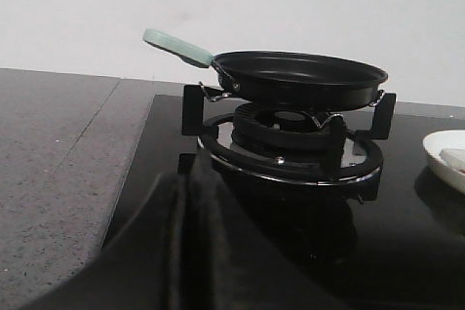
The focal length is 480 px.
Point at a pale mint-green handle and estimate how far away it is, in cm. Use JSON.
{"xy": [198, 57], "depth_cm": 37.4}
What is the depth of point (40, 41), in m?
0.733
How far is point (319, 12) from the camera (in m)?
0.718
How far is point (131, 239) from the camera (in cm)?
8.6
